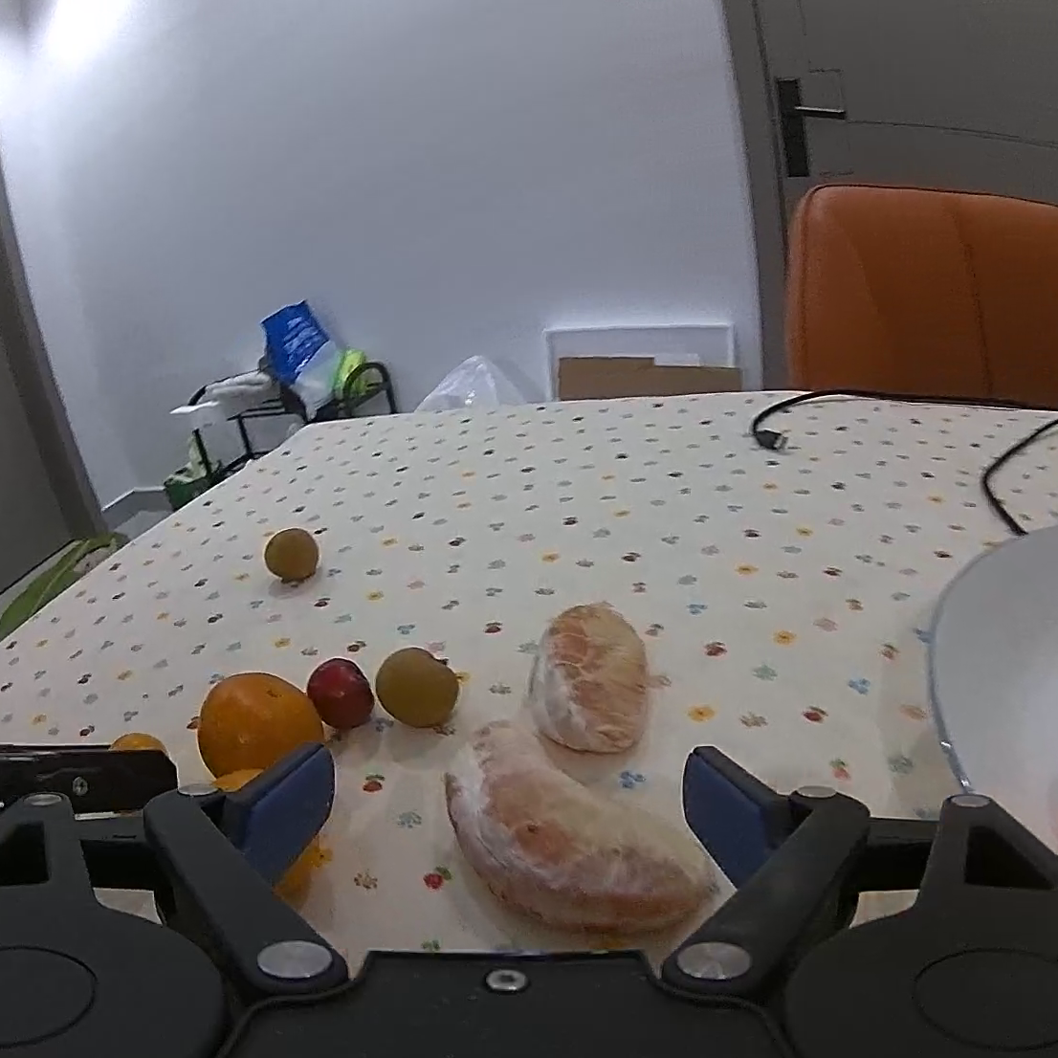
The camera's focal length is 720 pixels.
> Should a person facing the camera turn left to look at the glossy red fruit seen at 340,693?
no
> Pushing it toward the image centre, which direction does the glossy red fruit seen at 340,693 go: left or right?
right
